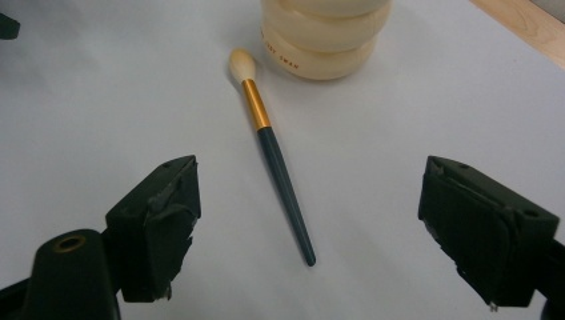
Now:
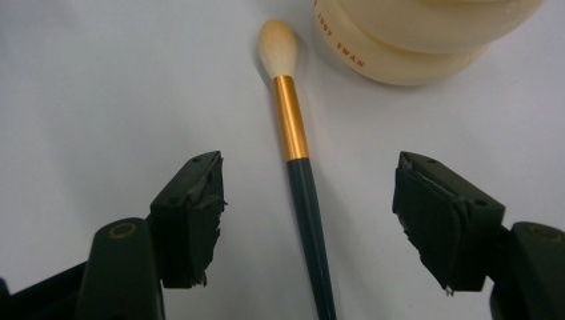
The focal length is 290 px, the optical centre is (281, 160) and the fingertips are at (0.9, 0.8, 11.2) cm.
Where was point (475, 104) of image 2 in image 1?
[376, 88]
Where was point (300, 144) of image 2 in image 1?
[264, 119]
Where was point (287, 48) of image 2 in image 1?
[248, 64]
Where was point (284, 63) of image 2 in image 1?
[248, 72]
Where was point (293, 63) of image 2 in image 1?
[254, 73]
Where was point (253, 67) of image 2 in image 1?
[227, 81]
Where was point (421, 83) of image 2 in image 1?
[339, 75]
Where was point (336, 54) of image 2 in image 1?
[280, 64]
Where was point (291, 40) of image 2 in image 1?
[250, 60]
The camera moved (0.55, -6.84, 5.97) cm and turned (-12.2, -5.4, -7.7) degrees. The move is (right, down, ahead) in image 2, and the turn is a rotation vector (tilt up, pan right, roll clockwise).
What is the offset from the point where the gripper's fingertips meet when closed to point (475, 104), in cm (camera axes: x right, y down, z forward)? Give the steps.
Same point in image 1: (376, 88)
Lens distortion: small
With the camera's turn undone = (376, 88) rotated by (12.2, 5.4, 7.7) degrees = (431, 31)
Parallax in y = 31 - 104 = -73 px
Pixels from centre = 31 - 160 = -129 px
Depth = (focal length * move down - pixels from centre * move ahead) / parallax = (290 * (-6.84) - (-129) * 5.97) / (-73) = (-1983.6 - (-770.13)) / (-73) = -1213.47 / (-73) = 16.6 cm
Right of the camera = (x - centre x) * depth / focal length = (475 - 281) * 16.6 / 290 = 11.1 cm
Down from the camera = (y - centre y) * depth / focal length = (104 - 160) * 16.6 / 290 = -3.2 cm
From the fingertips = (right, down, depth) - fingertips = (11.1, -3.2, 16.6) - (0.9, 0.8, 11.2) = (10.2, -4.0, 5.4) cm
Is that point where the fingertips would close? no
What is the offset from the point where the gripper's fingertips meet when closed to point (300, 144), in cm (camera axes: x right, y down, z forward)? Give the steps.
Same point in image 1: (264, 119)
Lens distortion: small
With the camera's turn undone = (264, 119) rotated by (12.2, 5.4, 7.7) degrees = (301, 53)
Parallax in y = 53 - 144 = -91 px
Pixels from centre = 53 - 160 = -107 px
Depth = (focal length * move down - pixels from centre * move ahead) / parallax = (290 * (-6.84) - (-107) * 5.97) / (-91) = (-1983.6 - (-638.79)) / (-91) = -1344.81 / (-91) = 14.8 cm
Right of the camera = (x - centre x) * depth / focal length = (300 - 281) * 14.8 / 290 = 1.0 cm
Down from the camera = (y - centre y) * depth / focal length = (144 - 160) * 14.8 / 290 = -0.8 cm
From the fingertips = (right, down, depth) - fingertips = (1.0, -0.8, 14.8) - (0.9, 0.8, 11.2) = (0.1, -1.6, 3.6) cm
Is that point where the fingertips would close? no
